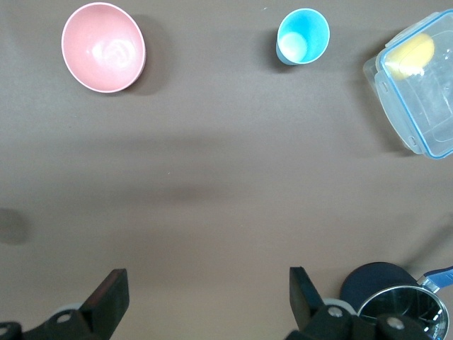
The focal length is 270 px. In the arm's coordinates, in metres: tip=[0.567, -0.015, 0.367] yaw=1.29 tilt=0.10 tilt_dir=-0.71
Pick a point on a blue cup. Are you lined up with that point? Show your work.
Blue cup: at (304, 32)
Going straight down, the gripper lands at: (228, 162)
Offset right in the picture: about 0.129 m
Offset up in the picture: about 0.224 m
Picture right, in the arm's axes = (cos(yaw), sin(yaw)) = (cos(1.29), sin(1.29)) = (0.277, 0.961)
Picture up, in the arm's axes = (-sin(yaw), cos(yaw)) = (-0.961, 0.277)
Move = offset right * picture right + offset up * picture up = 0.129 * (0.277, 0.961) + 0.224 * (-0.961, 0.277) = (-0.180, 0.186) m
New position = tip + move = (0.567, -0.015) + (-0.180, 0.186) = (0.387, 0.171) m
Length of the move = sqrt((-0.180)^2 + 0.186^2) = 0.259 m
Lined up (within 0.02 m)? 0.259 >= 0.02, so no
